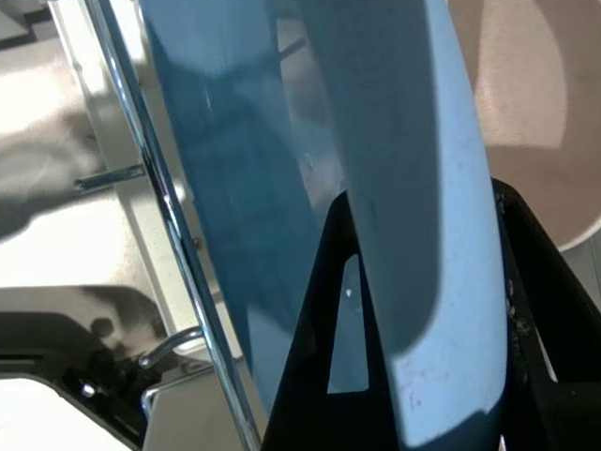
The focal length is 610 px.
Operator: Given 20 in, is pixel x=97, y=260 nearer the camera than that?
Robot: nope
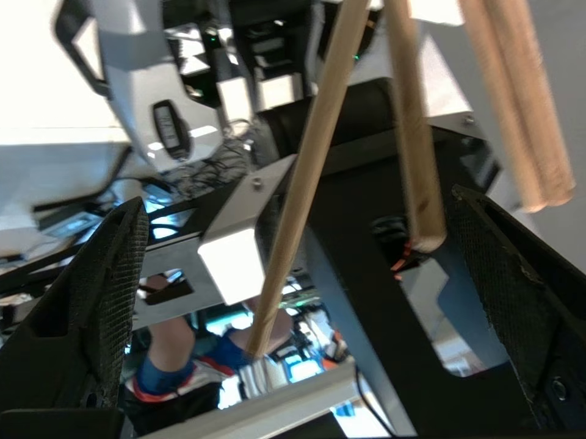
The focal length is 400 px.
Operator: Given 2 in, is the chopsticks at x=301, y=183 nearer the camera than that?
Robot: nope
